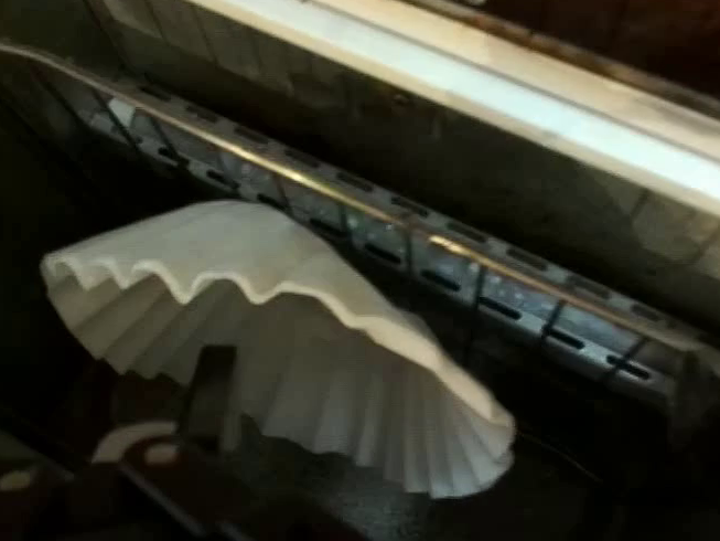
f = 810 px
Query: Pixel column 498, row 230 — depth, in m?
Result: About 0.289 m
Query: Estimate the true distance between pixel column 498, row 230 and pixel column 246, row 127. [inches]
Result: About 4.1 in
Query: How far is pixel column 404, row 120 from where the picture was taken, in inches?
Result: About 10.0 in
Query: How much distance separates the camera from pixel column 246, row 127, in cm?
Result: About 31.5 cm
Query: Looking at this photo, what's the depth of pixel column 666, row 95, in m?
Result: About 0.174 m
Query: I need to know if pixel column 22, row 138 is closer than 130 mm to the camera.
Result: No
